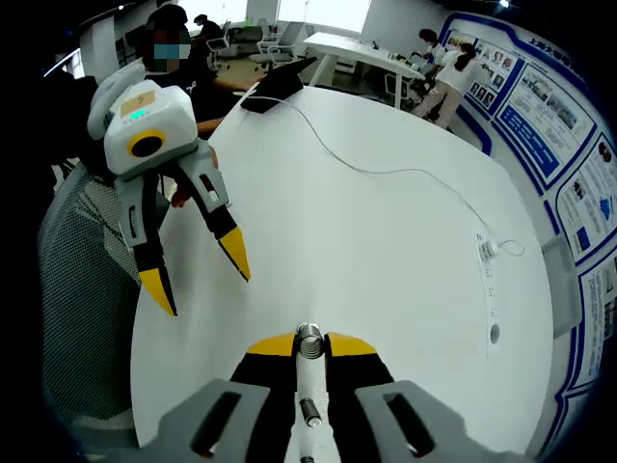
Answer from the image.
The camera is separated from the spot at [422, 308] by 9.7 inches.
The spot at [387, 340] and the spot at [381, 160] are 12.9 inches apart.
The depth of the spot at [155, 310] is 7.4 inches.
Looking at the spot at [329, 253] and the spot at [381, 160], what sits nearer the lens is the spot at [329, 253].
